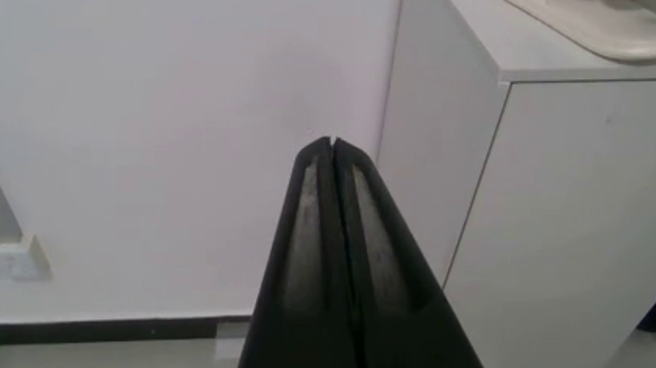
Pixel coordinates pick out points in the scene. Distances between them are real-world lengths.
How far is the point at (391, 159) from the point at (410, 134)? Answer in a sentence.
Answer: The segment joining the point at (391, 159) and the point at (410, 134) has a length of 0.083 m.
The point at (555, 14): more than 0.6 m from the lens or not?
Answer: No
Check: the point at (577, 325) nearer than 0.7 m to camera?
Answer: Yes
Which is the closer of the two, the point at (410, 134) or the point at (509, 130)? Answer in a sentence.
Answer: In this photo, of the point at (410, 134) and the point at (509, 130), the one closer to the camera is the point at (509, 130).
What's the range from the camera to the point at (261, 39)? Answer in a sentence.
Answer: The point at (261, 39) sits 0.506 m from the camera.
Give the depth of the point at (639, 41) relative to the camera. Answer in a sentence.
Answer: In camera coordinates, the point at (639, 41) has a depth of 0.283 m.
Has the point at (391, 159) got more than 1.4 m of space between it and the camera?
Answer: No
